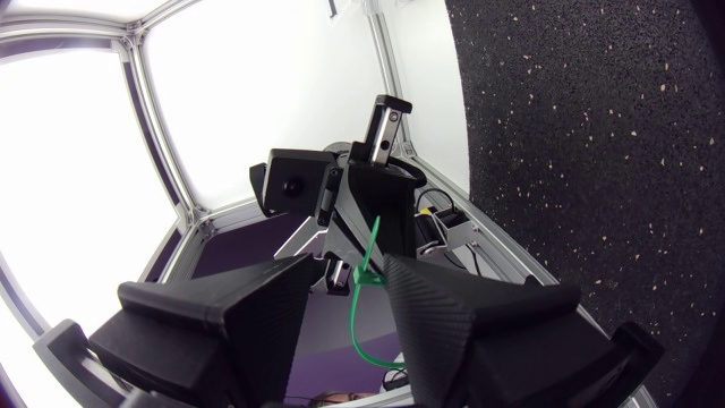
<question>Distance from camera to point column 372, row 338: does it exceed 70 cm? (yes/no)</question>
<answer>Yes</answer>
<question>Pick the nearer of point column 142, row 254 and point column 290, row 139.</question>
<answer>Point column 142, row 254</answer>
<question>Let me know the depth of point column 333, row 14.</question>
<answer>Around 51.5 cm</answer>
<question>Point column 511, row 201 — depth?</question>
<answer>Around 35.9 cm</answer>
